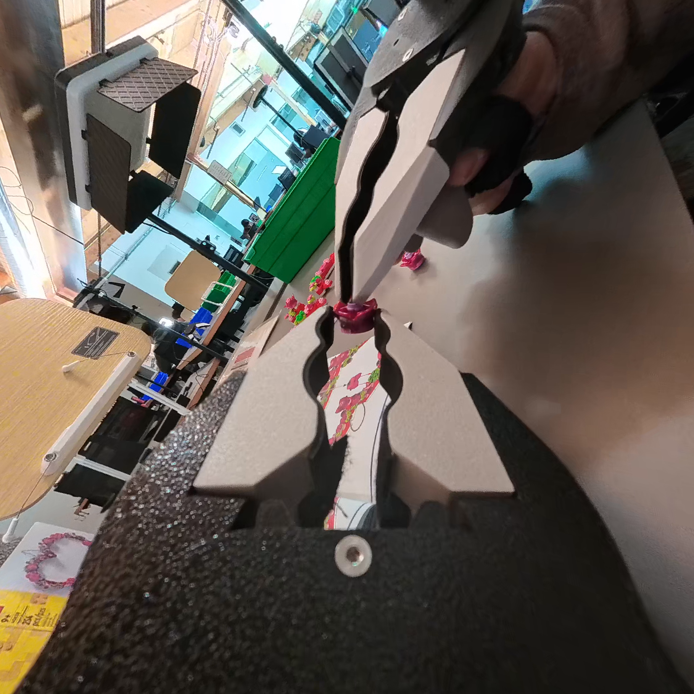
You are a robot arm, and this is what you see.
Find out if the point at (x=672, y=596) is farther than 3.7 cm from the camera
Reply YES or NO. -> YES.
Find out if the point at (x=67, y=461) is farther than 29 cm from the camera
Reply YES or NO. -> YES.
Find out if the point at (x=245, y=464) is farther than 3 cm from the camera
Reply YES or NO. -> YES.
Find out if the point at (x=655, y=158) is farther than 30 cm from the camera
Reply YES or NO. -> NO.
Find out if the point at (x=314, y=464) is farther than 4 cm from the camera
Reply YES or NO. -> YES.
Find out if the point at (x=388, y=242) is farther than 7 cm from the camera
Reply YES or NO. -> YES.
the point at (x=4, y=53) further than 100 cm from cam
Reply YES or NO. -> YES.
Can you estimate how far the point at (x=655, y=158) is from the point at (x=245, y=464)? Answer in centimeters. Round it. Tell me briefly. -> About 22 cm apart.
